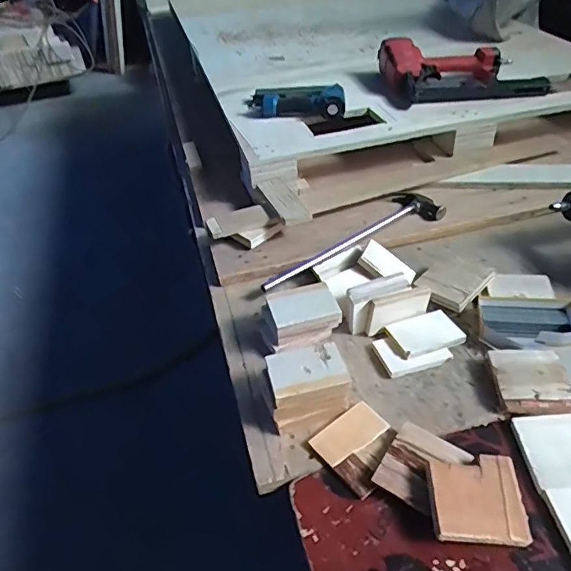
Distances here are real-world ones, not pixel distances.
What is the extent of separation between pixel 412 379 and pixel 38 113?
2.063 metres

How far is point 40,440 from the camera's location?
4.263 ft

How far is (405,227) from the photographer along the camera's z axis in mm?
875

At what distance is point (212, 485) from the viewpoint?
128.8cm

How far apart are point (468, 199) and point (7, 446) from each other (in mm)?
1224

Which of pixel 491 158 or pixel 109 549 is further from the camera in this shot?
pixel 109 549

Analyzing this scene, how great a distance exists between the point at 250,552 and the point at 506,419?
0.835 m

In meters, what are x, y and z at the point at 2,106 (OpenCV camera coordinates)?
(-1.170, -0.741, 2.118)

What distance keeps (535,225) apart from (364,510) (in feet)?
1.983

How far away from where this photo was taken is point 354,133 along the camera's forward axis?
0.964 metres

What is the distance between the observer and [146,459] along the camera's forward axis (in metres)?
1.346

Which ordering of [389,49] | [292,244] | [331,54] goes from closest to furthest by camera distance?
[292,244] < [389,49] < [331,54]

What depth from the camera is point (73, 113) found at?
7.028 ft

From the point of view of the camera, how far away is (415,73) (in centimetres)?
106.3

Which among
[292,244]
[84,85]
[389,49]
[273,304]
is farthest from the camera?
[84,85]

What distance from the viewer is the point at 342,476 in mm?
563

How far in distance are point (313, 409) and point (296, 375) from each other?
1.76 inches

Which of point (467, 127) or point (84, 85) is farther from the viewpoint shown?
point (84, 85)

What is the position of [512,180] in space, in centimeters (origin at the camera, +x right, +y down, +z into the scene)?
(42.5, -19.7, 95.7)

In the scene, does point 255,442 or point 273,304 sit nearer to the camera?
point 255,442

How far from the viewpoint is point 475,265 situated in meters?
0.766

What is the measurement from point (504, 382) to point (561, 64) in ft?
2.877

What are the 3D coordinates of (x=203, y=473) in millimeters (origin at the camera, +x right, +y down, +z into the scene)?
(-209, 481, 1310)
